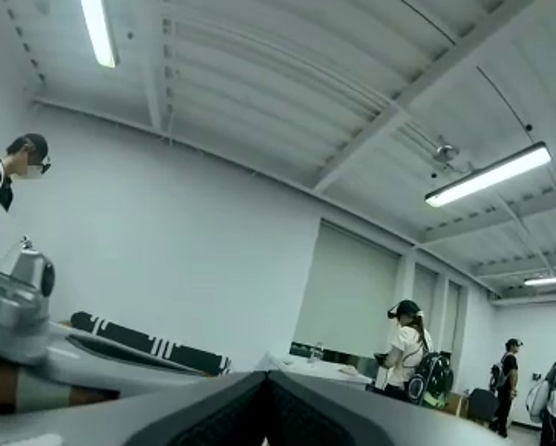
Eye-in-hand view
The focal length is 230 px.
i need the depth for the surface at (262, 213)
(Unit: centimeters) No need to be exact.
Around 273 centimeters.
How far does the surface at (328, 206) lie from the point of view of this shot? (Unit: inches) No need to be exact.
That's 121 inches.
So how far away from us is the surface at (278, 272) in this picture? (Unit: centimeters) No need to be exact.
Looks like 256 centimeters.
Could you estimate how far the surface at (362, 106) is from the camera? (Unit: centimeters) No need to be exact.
Around 182 centimeters.
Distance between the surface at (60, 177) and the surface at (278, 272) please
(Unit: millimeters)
My estimate is 2804 millimeters.
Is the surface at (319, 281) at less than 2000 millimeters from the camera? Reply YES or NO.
NO
